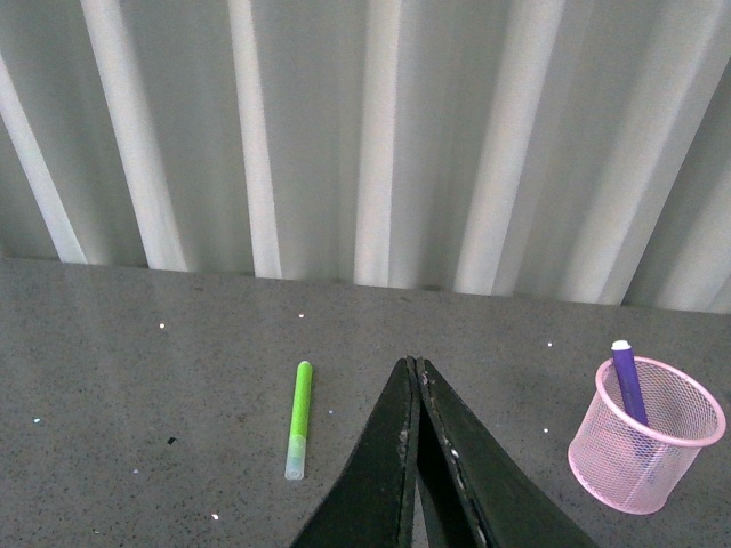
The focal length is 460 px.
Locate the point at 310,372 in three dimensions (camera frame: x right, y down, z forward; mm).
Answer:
(-58, 97, 480)

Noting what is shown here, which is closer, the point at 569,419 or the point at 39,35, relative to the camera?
the point at 569,419

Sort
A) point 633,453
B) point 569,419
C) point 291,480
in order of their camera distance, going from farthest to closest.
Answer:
point 569,419 → point 291,480 → point 633,453

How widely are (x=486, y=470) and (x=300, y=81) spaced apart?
53.2 centimetres

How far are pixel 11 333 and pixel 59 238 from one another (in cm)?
16.9

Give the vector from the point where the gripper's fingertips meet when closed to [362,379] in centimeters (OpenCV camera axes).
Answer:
(-1.2, 8.5, 38.9)

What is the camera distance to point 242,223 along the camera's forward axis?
0.655m

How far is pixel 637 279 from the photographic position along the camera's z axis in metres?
0.665

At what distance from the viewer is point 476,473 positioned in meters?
0.066

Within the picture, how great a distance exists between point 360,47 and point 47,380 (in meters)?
0.488

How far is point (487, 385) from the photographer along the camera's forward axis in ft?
1.618

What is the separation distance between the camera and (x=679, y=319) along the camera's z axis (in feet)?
2.057

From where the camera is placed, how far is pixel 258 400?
17.98 inches

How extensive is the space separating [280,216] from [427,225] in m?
0.197

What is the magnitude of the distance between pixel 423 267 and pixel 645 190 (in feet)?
0.963

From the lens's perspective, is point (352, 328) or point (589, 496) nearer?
point (589, 496)

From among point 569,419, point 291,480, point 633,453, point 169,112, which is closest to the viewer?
point 633,453

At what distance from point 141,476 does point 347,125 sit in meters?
0.435

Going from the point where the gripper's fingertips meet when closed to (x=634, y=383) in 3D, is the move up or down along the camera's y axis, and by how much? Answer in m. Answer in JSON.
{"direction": "down", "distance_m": 0.062}

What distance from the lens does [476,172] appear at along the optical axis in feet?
1.880

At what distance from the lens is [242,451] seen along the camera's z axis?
15.87 inches

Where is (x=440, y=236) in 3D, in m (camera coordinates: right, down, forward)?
(0.105, -0.062, 0.642)

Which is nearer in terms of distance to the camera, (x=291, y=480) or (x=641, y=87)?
(x=291, y=480)

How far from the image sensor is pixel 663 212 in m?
0.601

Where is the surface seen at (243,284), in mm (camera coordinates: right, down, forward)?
(-171, 6, 639)

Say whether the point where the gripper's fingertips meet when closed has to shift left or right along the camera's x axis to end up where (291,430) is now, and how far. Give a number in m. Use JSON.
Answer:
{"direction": "left", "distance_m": 0.076}

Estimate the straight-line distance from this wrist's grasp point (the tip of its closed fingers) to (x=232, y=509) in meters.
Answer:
0.321
